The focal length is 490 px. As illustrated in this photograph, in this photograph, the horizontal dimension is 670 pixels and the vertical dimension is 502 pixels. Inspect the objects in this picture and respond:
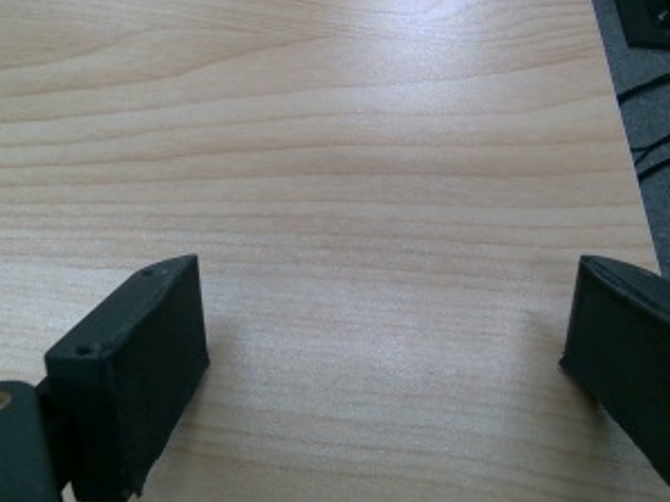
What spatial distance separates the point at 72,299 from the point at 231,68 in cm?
8.1

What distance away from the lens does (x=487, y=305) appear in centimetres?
10.9

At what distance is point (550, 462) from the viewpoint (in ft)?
0.305

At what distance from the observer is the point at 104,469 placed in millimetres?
65

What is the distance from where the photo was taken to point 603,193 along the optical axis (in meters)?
0.123

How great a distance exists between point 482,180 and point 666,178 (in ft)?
3.864

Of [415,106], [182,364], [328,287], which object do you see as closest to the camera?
[182,364]

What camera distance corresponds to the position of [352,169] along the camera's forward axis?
0.422ft

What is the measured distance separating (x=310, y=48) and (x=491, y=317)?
0.099 metres

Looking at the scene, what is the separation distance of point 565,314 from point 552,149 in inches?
1.90

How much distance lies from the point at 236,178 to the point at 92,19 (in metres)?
0.085

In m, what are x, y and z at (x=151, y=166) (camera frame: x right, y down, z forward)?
(-0.049, -0.022, 0.130)

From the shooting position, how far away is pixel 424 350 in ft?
0.343

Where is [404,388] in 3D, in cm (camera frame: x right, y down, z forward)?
(1.4, 2.9, 10.1)

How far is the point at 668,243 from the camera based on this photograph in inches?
38.66

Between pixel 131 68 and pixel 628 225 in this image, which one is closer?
pixel 628 225

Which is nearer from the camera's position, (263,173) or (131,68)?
(263,173)

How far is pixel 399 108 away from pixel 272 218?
5.0cm

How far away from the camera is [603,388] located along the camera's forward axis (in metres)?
0.079

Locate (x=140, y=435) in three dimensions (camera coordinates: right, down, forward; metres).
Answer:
(-0.027, 0.026, 0.068)

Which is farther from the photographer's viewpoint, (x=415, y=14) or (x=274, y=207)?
(x=415, y=14)

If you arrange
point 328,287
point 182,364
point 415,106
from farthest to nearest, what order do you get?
point 415,106
point 328,287
point 182,364

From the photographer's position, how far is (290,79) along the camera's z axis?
0.477 feet
